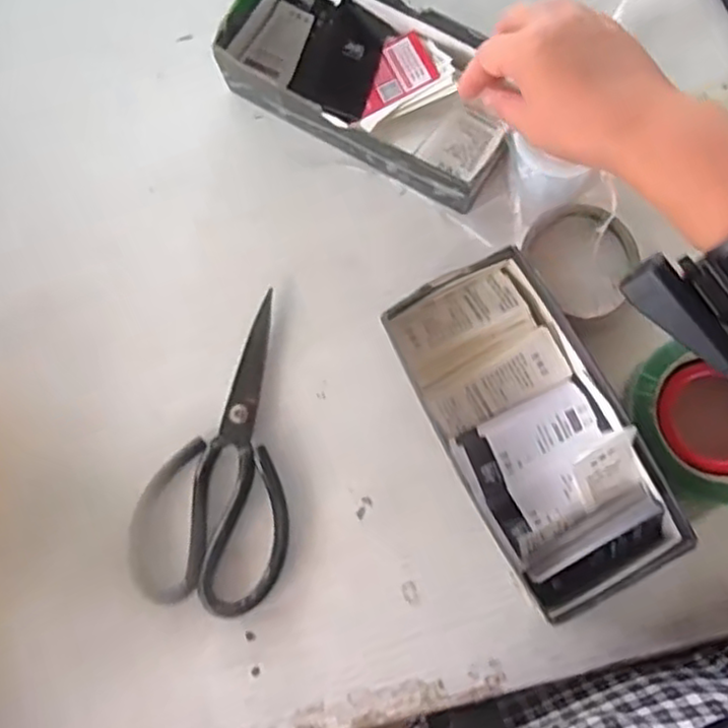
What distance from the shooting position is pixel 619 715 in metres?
0.43

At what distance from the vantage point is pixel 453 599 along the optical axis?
1.578 ft

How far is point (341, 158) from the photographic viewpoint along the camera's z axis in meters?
0.53

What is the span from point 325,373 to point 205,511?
4.79 inches

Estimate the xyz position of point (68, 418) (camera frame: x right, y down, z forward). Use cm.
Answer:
(-20.6, 3.6, 50.3)

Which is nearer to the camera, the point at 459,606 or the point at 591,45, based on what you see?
the point at 591,45

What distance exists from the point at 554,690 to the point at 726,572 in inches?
5.45

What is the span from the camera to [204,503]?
1.604ft

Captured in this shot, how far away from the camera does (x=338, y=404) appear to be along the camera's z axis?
0.50 metres

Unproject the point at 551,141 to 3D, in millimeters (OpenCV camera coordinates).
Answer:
(107, -126, 384)

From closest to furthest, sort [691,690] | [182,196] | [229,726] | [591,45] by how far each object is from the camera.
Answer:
[591,45] → [691,690] → [229,726] → [182,196]

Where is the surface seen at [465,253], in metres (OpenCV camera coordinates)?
(0.075, -0.082, 0.506)

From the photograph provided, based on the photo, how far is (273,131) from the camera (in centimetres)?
54.0

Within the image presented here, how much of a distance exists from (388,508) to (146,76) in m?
0.41

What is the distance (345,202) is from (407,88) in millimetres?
97

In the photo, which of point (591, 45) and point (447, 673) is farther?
point (447, 673)

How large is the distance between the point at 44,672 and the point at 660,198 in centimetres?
47.3

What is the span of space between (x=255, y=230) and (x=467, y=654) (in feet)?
1.07

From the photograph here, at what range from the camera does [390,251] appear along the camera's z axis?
1.666 ft

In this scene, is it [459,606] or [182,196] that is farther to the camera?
[182,196]

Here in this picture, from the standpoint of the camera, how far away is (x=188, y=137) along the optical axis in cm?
56.4

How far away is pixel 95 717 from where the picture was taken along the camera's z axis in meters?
0.48

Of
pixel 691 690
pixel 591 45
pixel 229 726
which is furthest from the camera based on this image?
pixel 229 726
